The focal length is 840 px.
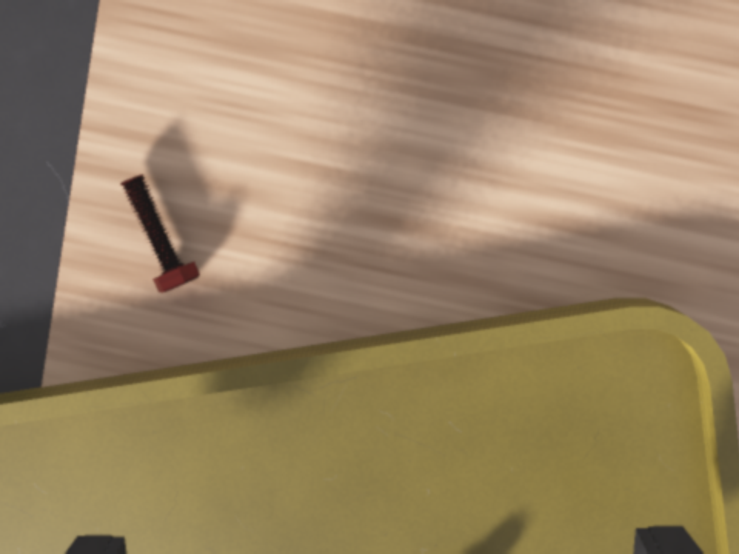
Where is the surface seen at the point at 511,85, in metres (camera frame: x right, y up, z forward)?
(0.027, 0.036, 0.158)

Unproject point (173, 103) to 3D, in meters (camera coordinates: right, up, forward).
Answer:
(-0.037, 0.033, 0.162)

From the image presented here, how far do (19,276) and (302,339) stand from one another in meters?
0.058

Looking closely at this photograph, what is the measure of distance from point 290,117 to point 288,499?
7.5cm

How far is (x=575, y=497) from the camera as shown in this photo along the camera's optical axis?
0.547 ft

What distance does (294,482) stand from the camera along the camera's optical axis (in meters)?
0.169

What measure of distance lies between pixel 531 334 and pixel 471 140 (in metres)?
0.038

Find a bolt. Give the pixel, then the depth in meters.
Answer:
[157,237], 0.160 meters

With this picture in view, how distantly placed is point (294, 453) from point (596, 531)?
0.204 feet

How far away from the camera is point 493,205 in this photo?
162mm

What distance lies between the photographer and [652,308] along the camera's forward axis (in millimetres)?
153

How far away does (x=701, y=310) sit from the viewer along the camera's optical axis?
0.163m

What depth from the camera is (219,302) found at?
6.58 inches

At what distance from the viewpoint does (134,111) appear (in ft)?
0.533

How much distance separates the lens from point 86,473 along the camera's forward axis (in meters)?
0.171
